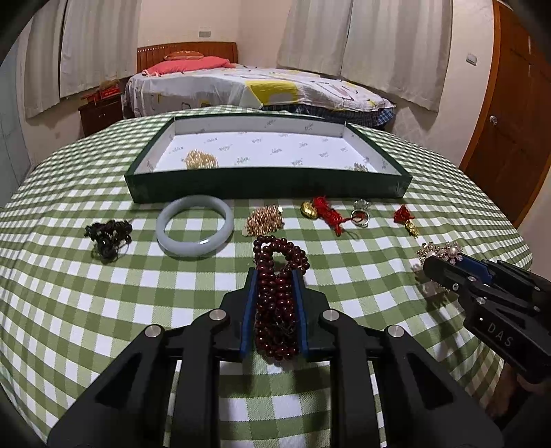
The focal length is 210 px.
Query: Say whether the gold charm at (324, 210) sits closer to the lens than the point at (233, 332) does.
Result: no
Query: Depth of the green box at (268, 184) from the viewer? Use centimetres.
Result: About 20.1 centimeters from the camera.
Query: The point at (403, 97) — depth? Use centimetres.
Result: I'd say 123.4 centimeters.
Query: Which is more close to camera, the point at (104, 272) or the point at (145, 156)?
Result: Pretty sure it's the point at (104, 272).
